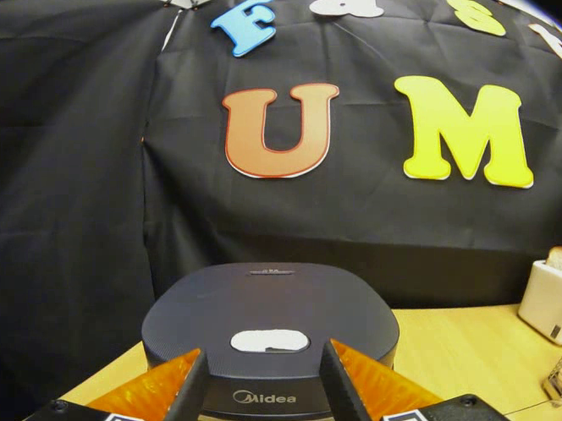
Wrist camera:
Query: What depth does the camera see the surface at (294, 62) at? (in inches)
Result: ~25.2 in
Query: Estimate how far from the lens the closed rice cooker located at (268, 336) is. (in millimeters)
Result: ~159 mm
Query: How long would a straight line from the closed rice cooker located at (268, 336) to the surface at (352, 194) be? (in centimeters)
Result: ~46.3 cm
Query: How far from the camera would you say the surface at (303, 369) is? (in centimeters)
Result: ~12.4 cm
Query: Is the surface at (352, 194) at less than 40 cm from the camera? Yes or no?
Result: no
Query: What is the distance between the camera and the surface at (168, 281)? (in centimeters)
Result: ~70.5 cm
